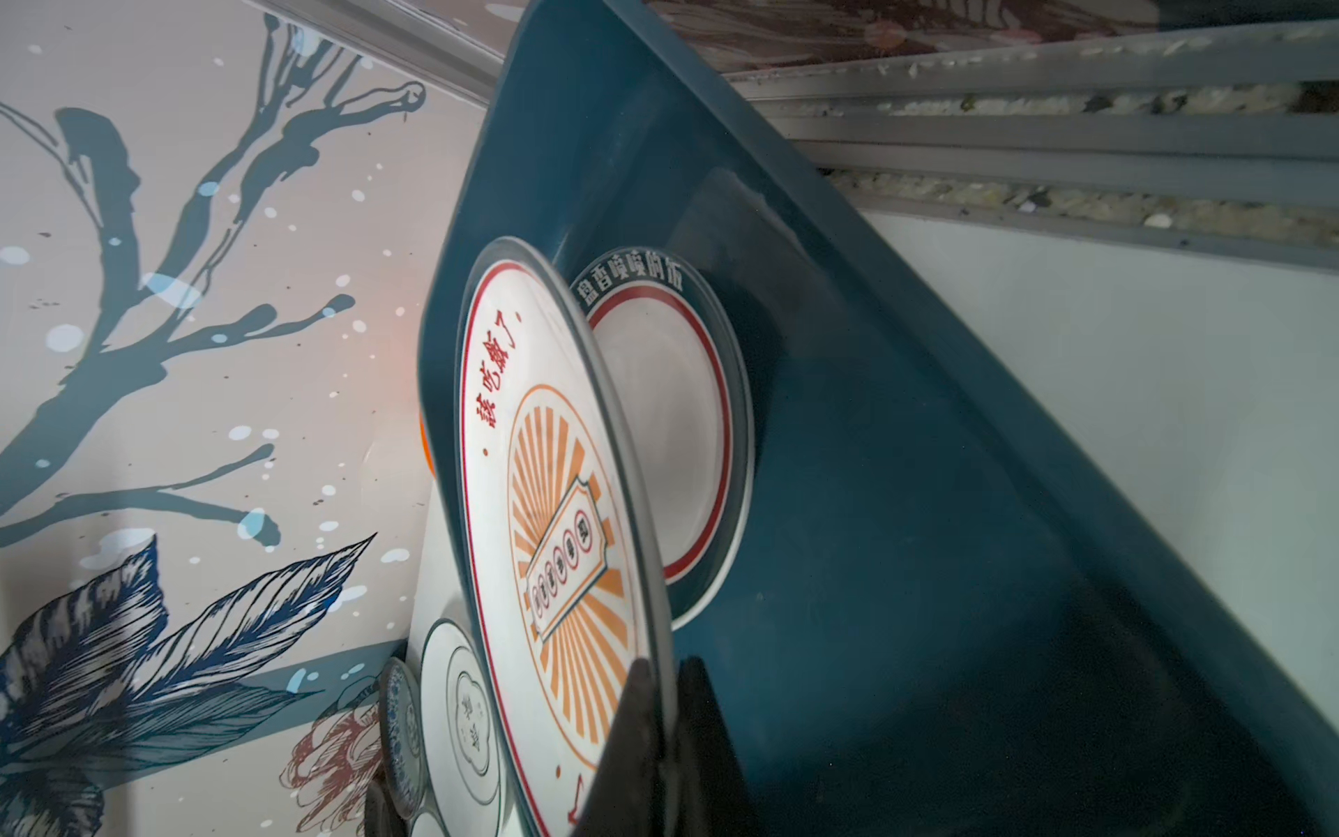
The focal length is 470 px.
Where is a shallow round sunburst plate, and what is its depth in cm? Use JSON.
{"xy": [648, 303], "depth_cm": 23.4}
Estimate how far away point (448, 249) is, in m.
0.281
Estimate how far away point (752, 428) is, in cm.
20.0
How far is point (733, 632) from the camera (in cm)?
21.2
